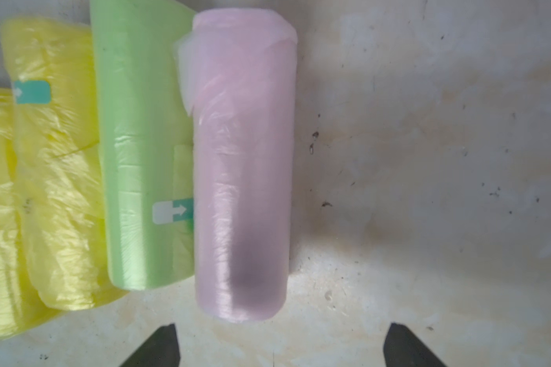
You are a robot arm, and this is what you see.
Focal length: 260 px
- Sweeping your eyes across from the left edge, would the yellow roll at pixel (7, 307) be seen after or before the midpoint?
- Before.
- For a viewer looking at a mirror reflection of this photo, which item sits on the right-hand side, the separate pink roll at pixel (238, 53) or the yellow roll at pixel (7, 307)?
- The yellow roll.
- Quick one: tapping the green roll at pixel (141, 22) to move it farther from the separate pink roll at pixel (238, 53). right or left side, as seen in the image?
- Right.
